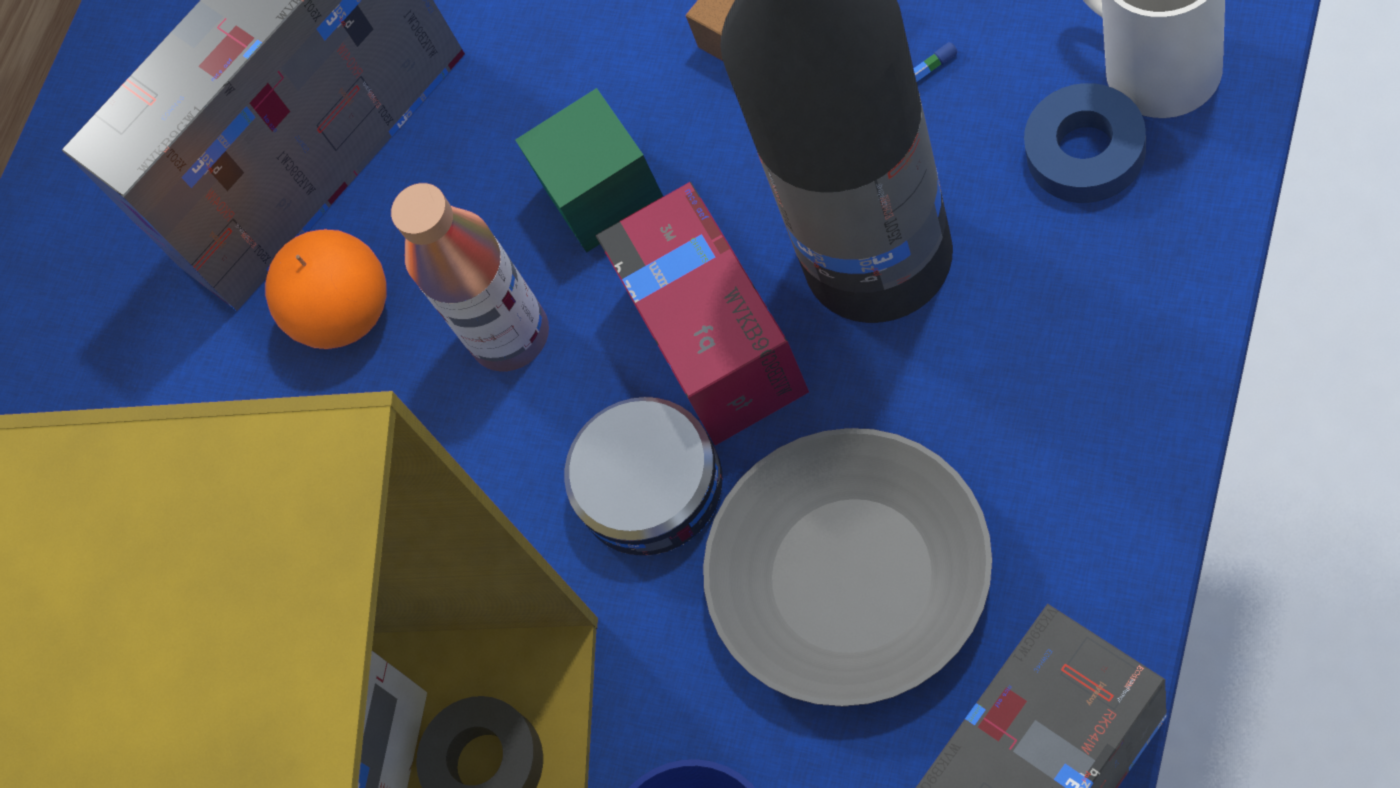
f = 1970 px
Operator: What is the distance between the can @ column 643, row 476 and the spot at pixel column 111, row 531, measured point to point?
[A] 0.345m [B] 0.666m
Robot: A
Operator: Distance of the spot at pixel column 1140, row 715 relative to the cube @ column 590, row 167?
[A] 0.240m [B] 0.447m
Robot: B
Operator: Tell me how far it is between the spot at pixel column 844, row 601 and the box @ column 704, row 313.
[A] 0.174m [B] 0.289m [C] 0.105m
Robot: A
